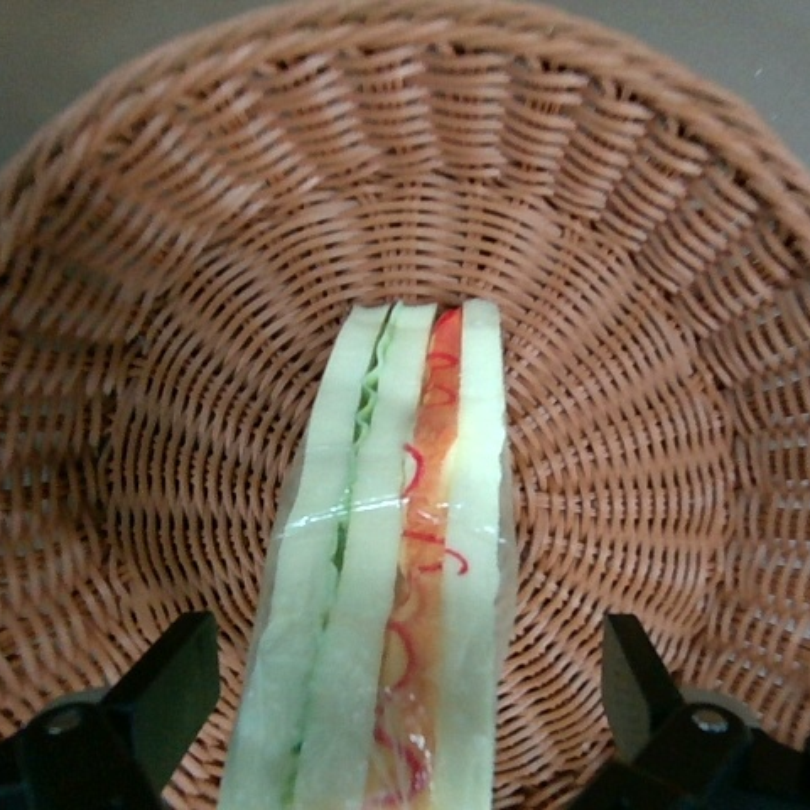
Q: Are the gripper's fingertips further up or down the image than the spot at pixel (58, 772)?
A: Up
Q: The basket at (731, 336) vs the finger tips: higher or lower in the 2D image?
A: Higher
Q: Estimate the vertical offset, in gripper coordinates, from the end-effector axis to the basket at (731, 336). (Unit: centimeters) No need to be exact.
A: 7 cm up
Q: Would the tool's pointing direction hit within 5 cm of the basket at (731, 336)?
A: No
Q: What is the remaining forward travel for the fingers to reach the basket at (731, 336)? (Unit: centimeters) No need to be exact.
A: Approx. 6 cm
